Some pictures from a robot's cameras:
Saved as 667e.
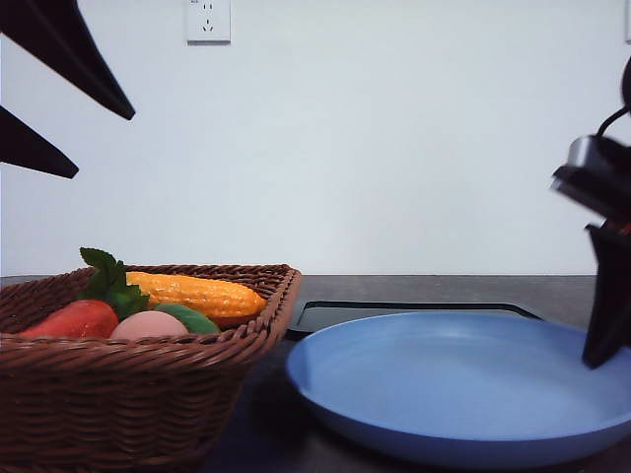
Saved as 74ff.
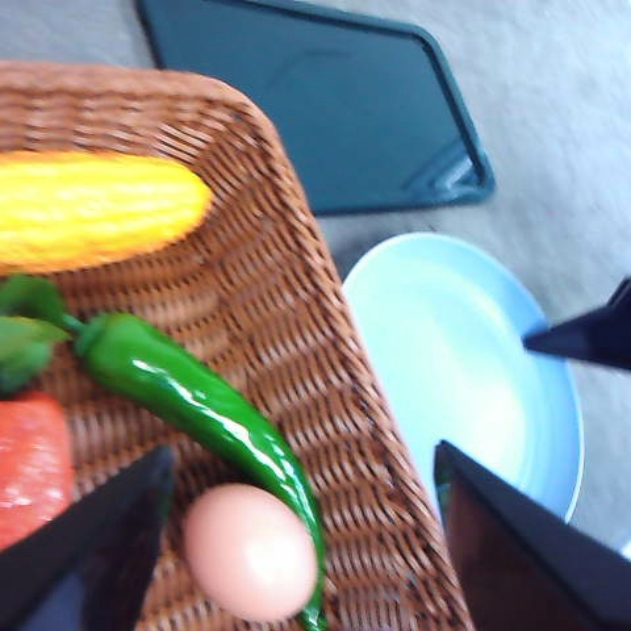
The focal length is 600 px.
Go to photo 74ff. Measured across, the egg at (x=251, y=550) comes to 2.3 inches.
